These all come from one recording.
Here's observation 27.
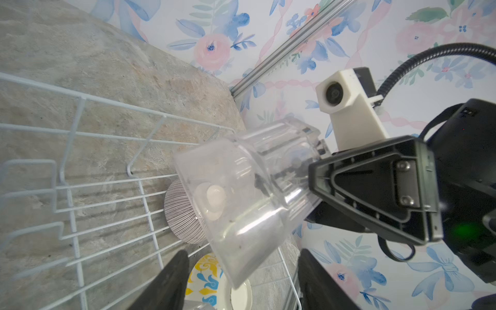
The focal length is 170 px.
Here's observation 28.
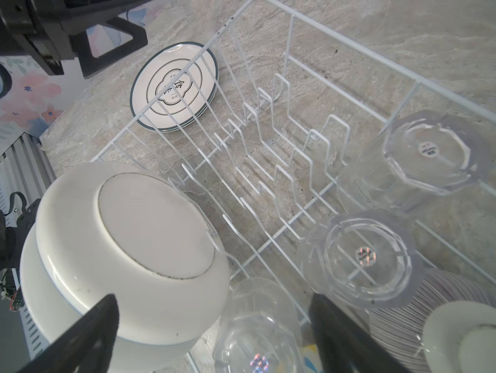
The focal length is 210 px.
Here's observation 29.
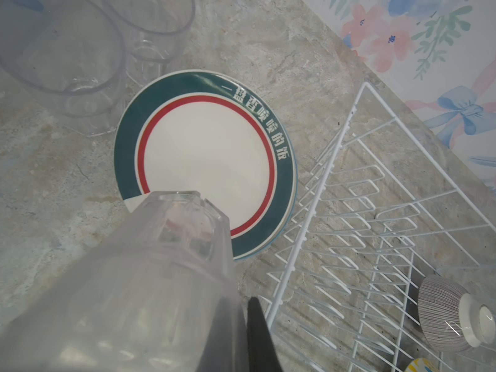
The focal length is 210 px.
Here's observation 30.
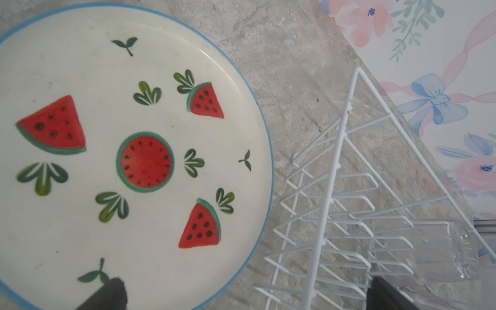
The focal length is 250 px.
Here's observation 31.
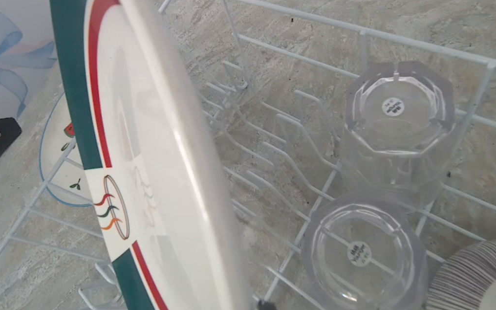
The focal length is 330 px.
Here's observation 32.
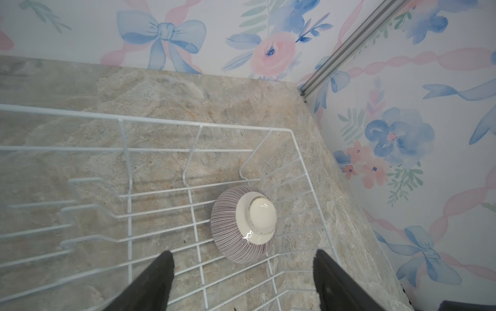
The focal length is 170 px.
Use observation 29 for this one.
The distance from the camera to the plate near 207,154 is 243 millimeters.
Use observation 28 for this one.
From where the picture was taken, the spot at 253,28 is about 403 millimeters away.
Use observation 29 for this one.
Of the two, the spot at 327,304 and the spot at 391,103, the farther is the spot at 391,103.
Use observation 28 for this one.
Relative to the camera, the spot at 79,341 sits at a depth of 60 millimeters.
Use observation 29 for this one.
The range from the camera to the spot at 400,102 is 518 millimeters.
